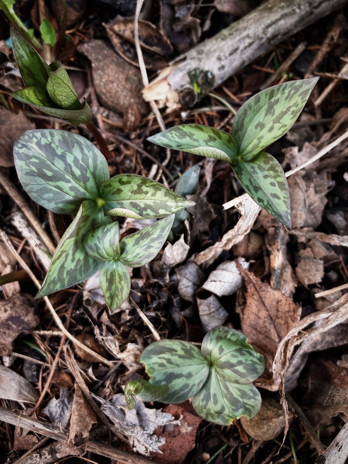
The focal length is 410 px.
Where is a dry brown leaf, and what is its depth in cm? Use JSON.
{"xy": [266, 316], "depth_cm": 27.1}
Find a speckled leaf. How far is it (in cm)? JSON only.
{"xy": [73, 252], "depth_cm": 24.1}
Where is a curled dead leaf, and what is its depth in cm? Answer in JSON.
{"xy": [146, 40], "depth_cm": 31.0}
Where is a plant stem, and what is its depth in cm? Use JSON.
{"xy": [100, 140], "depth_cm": 28.6}
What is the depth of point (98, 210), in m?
0.257
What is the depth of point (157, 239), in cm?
24.0
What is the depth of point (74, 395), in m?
0.268
